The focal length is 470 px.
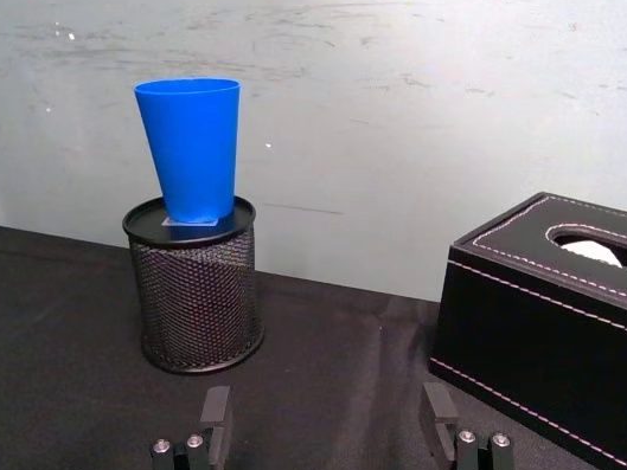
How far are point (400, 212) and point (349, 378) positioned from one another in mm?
373

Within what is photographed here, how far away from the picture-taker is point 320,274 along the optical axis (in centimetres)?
72.8

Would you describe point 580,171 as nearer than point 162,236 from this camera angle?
No

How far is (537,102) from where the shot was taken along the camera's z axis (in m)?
0.533

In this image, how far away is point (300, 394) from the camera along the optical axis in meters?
0.289

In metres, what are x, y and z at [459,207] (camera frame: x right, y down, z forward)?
(0.187, -0.035, 0.611)

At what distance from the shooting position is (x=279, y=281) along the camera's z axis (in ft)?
1.345

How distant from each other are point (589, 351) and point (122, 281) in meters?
0.354

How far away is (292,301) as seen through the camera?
0.383 m

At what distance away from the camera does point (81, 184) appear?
81.7cm

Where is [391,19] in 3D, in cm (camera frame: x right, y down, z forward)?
(8.9, -24.7, 54.6)

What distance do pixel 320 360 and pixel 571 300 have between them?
15.9 cm

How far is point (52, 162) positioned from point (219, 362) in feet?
2.268

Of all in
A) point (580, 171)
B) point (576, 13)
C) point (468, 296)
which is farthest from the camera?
point (580, 171)

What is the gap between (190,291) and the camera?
0.278 meters

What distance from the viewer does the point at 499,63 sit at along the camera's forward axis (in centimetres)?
52.9

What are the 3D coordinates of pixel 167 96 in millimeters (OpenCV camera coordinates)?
(-80, -76, 254)

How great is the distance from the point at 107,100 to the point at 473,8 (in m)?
0.538

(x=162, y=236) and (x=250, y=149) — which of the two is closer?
(x=162, y=236)

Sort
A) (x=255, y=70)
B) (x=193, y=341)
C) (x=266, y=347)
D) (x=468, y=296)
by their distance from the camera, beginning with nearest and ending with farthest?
1. (x=468, y=296)
2. (x=193, y=341)
3. (x=266, y=347)
4. (x=255, y=70)

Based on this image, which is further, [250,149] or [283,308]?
[250,149]

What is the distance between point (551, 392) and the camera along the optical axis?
0.829ft

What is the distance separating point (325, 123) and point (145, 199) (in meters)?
0.351
